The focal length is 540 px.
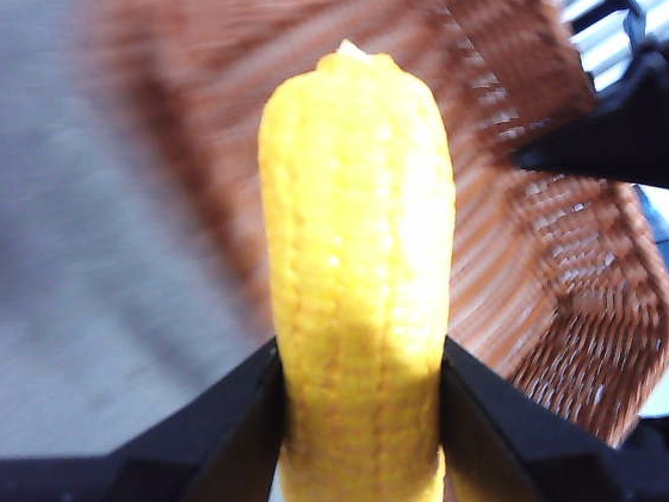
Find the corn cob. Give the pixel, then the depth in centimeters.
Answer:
(358, 277), 9.9 centimeters

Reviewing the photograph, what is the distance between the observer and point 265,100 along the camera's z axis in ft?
0.839

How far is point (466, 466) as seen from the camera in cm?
10.6

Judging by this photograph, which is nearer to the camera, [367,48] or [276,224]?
[276,224]

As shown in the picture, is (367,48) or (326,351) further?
(367,48)

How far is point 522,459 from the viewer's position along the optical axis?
83 millimetres

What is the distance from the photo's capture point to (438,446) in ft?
0.390

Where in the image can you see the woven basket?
(541, 241)

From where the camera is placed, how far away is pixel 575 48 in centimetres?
28.2

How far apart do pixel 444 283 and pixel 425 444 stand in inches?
1.36

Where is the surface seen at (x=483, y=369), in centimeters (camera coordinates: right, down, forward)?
(3.0, 2.4, 10.9)

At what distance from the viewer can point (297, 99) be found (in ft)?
0.318

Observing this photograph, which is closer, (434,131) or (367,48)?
(434,131)

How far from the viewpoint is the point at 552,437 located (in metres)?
0.090

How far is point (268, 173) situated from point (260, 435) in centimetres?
5.0

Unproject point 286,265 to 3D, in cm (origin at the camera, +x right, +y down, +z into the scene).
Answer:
(-0.9, 0.3, 10.3)

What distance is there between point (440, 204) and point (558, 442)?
46 millimetres

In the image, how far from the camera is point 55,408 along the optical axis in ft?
0.966

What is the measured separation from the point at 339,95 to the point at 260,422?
62mm
